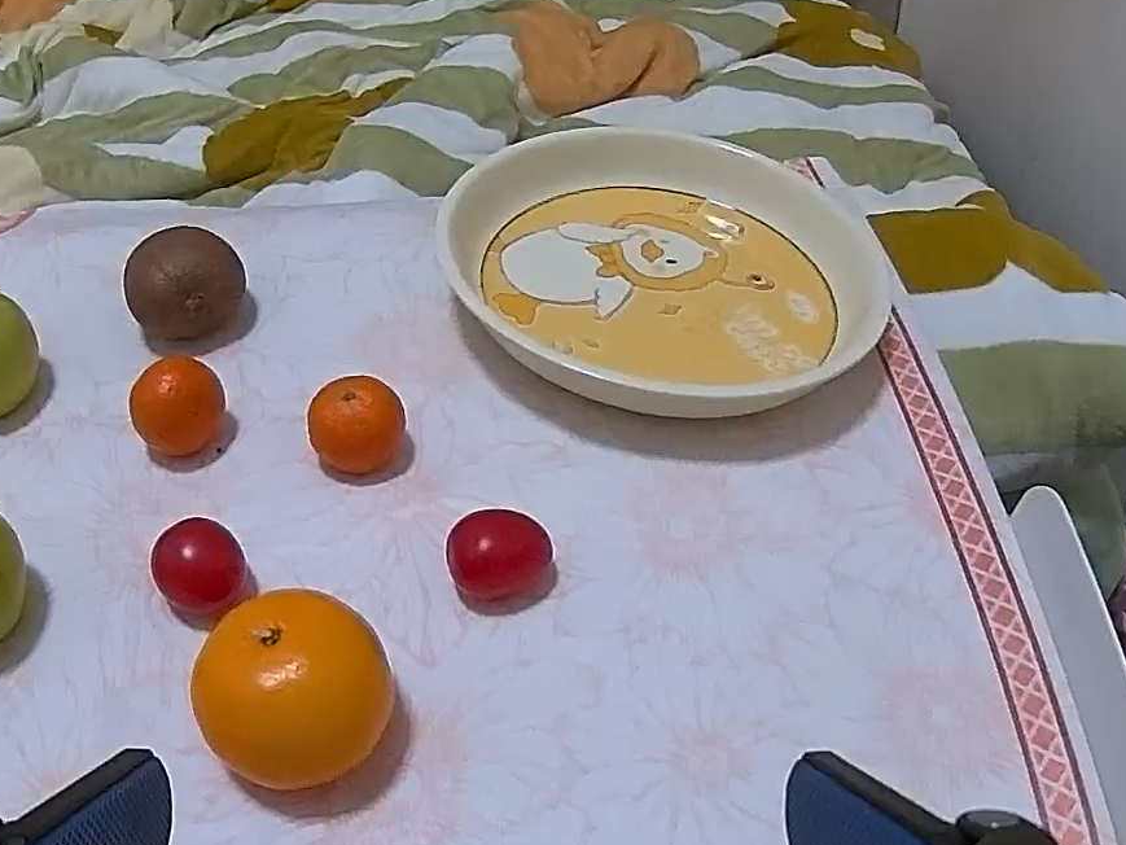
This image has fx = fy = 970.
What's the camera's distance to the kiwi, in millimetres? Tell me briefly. Roughly 384 millimetres from the viewpoint.
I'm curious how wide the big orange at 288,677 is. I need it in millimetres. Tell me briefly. The big orange at 288,677: about 57 millimetres.
